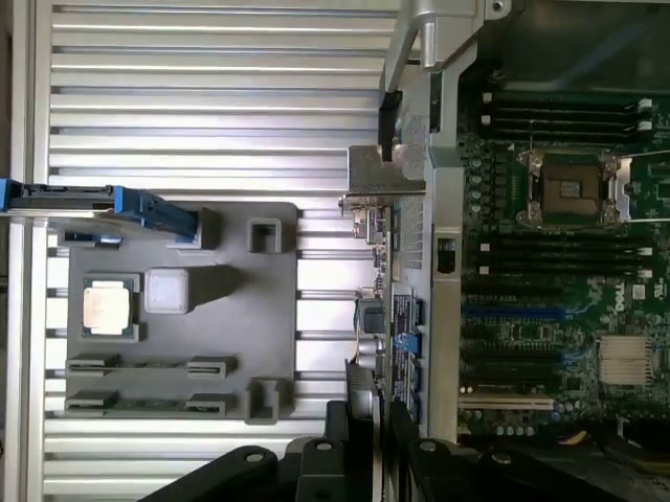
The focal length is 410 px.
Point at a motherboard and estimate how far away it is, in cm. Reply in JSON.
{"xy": [566, 276], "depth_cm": 38.3}
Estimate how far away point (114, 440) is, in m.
0.399
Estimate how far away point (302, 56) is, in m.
0.407
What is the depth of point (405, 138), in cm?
32.4
